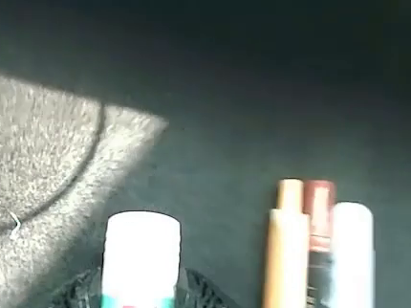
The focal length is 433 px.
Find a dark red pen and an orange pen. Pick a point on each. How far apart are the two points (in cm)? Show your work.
Dark red pen: pixel (318, 241), depth ≈ 16.5 cm
Orange pen: pixel (286, 270), depth ≈ 15.8 cm
Difference in the image plane ≈ 1.7 cm
Depth difference = 16.5 - 15.8 = 0.7 cm
Total distance = √(difference in the image plane² + depth difference²) = √(1.7² + 0.7²) = 1.8 cm
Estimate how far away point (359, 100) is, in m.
0.189
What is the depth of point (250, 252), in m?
0.170
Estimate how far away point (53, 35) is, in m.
0.175
